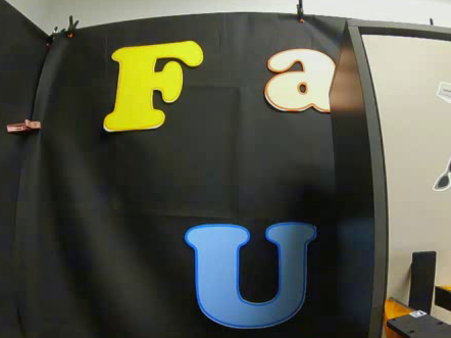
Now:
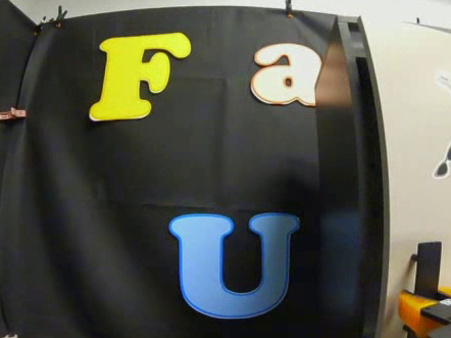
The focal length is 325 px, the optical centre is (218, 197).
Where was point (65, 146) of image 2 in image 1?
[80, 157]
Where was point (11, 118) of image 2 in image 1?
[26, 130]
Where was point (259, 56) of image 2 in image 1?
[272, 63]
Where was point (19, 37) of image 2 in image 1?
[32, 48]
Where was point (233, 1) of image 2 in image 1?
[244, 7]
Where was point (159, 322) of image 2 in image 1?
[175, 331]
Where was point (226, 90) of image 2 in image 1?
[239, 98]
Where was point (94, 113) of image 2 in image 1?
[108, 124]
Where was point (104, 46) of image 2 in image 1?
[116, 56]
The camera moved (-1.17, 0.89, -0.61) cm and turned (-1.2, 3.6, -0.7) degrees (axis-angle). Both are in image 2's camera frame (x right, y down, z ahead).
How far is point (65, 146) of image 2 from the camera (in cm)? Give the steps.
In image 1: (80, 157)
Lens distortion: too large to triangulate
Depth by eye ≈ 78.3 cm
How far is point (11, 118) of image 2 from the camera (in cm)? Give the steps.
In image 1: (26, 130)
Lens distortion: too large to triangulate
Depth by eye ≈ 75.8 cm
